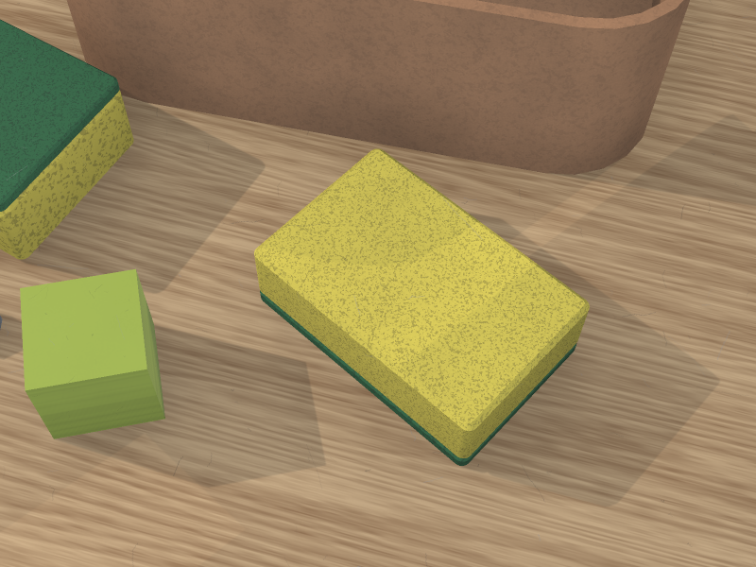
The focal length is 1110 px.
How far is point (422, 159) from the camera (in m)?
0.471
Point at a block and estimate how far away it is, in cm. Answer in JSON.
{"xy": [91, 353], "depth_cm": 37.5}
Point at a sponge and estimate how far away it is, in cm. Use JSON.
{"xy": [420, 303], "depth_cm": 39.4}
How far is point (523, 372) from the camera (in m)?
0.381
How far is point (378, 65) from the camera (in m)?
0.433
